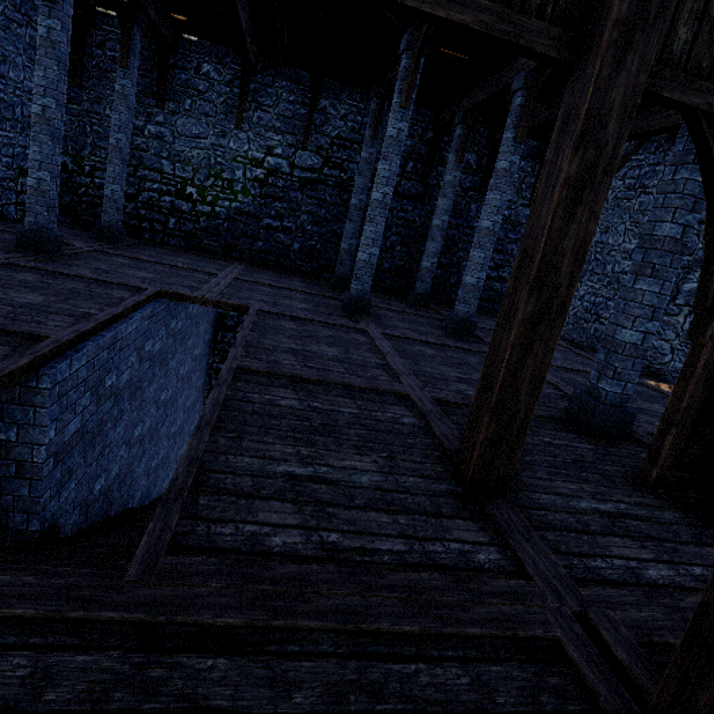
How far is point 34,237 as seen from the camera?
307 inches

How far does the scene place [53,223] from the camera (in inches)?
315

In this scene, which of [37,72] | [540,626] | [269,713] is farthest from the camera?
[37,72]

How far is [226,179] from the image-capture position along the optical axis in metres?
13.3

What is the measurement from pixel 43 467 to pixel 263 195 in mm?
11240

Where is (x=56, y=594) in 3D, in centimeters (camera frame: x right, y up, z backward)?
(-119, -93, -179)

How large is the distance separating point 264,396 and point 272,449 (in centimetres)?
95

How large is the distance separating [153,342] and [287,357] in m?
3.09

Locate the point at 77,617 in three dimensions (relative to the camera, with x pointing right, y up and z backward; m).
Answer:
(-1.07, -0.99, -1.74)

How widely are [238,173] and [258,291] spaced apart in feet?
20.1

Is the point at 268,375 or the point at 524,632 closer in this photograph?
the point at 524,632

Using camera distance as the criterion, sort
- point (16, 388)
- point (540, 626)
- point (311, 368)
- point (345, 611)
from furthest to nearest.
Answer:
point (311, 368) > point (16, 388) > point (540, 626) > point (345, 611)

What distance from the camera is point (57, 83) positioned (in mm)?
7193

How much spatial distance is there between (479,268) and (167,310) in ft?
20.7

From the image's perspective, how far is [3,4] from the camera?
30.4ft

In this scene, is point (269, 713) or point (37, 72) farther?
point (37, 72)

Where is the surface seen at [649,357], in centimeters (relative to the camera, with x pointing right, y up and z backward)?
(691, 2, -1015)

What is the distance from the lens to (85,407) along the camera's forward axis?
4.91 metres

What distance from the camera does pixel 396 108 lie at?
316 inches

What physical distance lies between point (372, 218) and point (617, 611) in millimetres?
7563

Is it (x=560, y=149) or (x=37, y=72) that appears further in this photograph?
(x=37, y=72)

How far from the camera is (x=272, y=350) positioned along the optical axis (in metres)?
5.51

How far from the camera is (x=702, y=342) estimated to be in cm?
349
